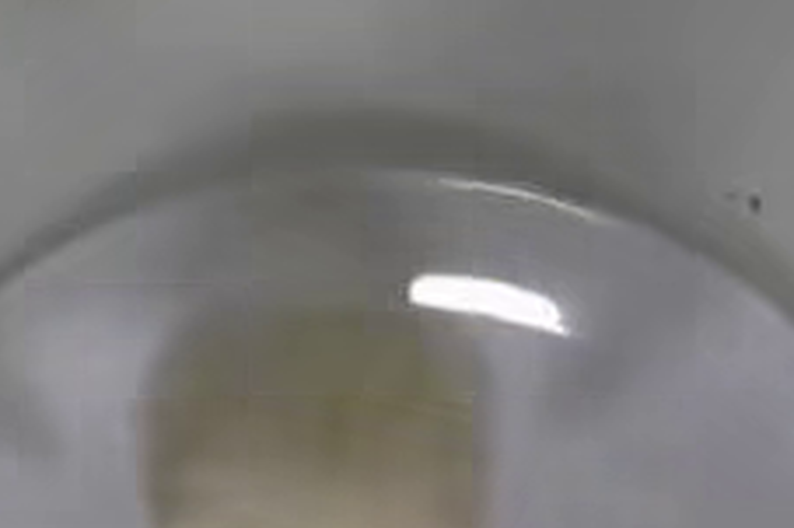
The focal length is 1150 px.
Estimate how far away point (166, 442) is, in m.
0.267
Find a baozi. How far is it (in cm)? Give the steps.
Location: (313, 466)
Opposite edges: (141, 477), (487, 477)
Size in the image = 487 - 141 = 346 px
Physical size ~ 8.2 cm
Depth = focal length * physical size / size in the image = 1150 * 8.2 / 346 = 27.3 cm
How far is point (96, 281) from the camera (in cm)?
26.6
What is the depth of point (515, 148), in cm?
28.0
